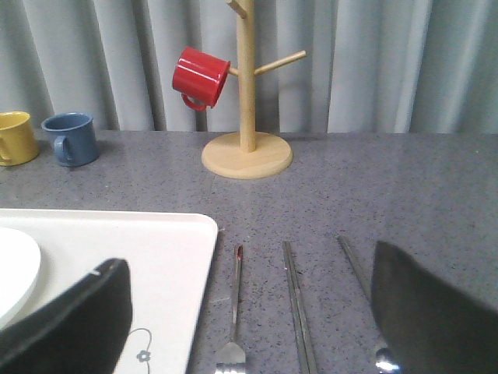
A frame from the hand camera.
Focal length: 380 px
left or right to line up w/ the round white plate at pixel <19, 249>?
left
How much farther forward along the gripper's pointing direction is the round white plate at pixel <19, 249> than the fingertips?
~10.8 inches
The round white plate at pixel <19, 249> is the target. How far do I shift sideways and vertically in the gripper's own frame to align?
left 10.1 inches, then down 6.1 inches
